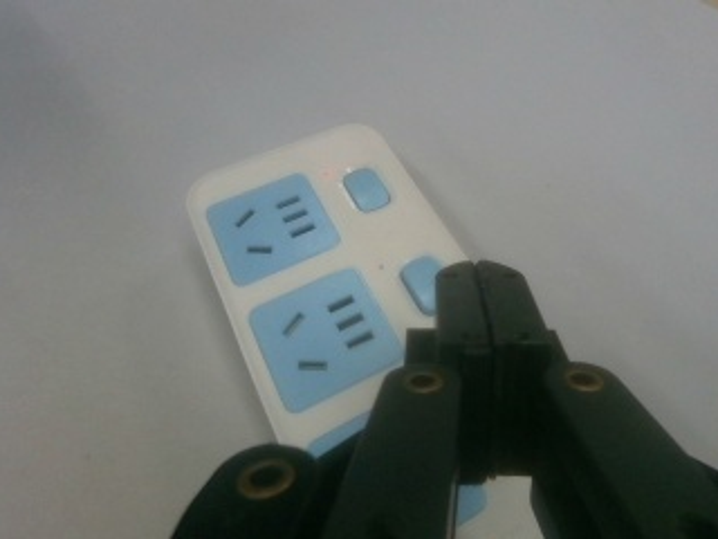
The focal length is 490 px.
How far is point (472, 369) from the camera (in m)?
0.081
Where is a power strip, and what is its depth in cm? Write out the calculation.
Pixel: (328, 243)
Edges: (234, 325), (454, 240)
Span in pixels = √((454 − 234)² + (325 − 240)²) = 236 px
Actual span ≈ 6.9 cm
Distance = focal length × actual span / span in pixels = 490 × 6.9 / 236 = 14.3 cm
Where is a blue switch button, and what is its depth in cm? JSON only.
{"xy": [364, 185], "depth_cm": 16.4}
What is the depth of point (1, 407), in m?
0.152
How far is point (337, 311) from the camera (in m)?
0.140
